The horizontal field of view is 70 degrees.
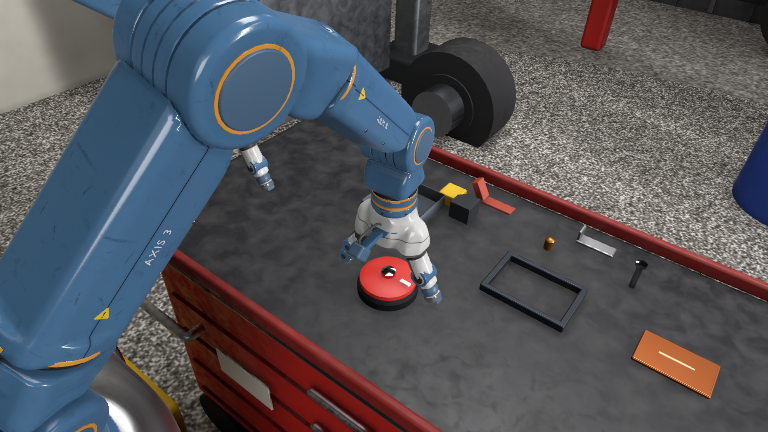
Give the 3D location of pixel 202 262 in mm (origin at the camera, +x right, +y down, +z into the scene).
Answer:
(-371, 95, 1114)

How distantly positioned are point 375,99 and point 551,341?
662 mm

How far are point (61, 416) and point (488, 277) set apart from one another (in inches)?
31.91

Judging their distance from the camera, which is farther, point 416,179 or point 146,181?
point 416,179

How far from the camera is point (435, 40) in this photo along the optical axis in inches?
165.61

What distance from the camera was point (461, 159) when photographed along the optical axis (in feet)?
4.530

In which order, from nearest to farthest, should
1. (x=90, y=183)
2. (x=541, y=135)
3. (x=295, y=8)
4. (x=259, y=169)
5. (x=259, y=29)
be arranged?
(x=259, y=29)
(x=90, y=183)
(x=259, y=169)
(x=295, y=8)
(x=541, y=135)

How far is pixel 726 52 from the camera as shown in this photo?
4184 mm

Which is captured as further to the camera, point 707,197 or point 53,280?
point 707,197

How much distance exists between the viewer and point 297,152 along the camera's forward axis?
56.63 inches

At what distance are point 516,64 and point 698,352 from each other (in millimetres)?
3240

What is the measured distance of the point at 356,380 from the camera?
877mm

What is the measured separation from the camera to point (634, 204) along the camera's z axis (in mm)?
2672

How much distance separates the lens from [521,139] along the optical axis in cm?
311.3

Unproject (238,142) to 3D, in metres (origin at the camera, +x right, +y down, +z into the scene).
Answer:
(-0.098, -0.050, 0.369)

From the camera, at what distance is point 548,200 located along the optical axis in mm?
1273

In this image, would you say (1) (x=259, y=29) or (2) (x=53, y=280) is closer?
(1) (x=259, y=29)

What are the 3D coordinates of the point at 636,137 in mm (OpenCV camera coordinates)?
(1465, -455, 3166)

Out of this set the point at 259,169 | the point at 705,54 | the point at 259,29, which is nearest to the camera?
the point at 259,29

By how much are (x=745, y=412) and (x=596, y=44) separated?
371.3 centimetres

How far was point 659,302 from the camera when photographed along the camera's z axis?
3.493ft

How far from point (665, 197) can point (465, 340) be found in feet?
7.128

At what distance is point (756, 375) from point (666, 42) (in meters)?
4.068
